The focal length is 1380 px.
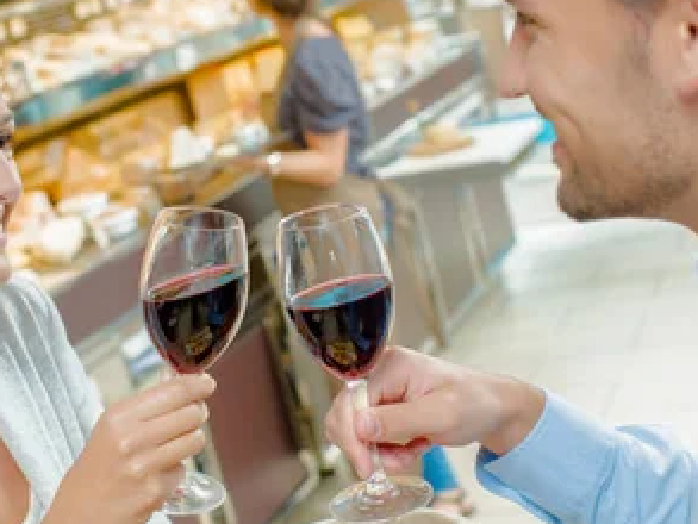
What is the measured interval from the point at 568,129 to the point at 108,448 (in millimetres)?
509

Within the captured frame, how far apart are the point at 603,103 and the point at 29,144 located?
357 centimetres

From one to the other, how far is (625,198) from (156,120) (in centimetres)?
416

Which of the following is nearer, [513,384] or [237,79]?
[513,384]

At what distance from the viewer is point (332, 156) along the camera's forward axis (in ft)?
15.0

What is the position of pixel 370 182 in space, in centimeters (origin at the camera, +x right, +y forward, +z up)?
(7, 484, 28)

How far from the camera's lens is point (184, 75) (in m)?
5.42

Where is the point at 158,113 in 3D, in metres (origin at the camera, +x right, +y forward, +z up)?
(-0.72, 5.23, 0.57)

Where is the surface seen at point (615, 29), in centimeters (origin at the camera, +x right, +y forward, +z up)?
(20, 108, 18)

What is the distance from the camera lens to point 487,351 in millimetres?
5893

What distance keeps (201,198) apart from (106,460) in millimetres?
3231

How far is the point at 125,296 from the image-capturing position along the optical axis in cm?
394

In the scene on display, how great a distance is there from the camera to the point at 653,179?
3.65 feet

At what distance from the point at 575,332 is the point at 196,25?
2.09m

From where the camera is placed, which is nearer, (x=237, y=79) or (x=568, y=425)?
(x=568, y=425)

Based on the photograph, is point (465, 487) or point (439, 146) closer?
point (465, 487)

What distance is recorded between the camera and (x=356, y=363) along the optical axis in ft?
4.75

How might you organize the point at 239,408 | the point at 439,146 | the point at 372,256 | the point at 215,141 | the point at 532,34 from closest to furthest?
the point at 532,34 < the point at 372,256 < the point at 239,408 < the point at 215,141 < the point at 439,146

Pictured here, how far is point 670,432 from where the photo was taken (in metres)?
1.53

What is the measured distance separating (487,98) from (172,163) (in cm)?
314

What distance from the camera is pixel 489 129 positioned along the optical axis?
647 centimetres

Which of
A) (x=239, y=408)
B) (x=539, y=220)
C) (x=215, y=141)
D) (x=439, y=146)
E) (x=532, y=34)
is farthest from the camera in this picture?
(x=539, y=220)

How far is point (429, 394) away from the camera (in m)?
1.46
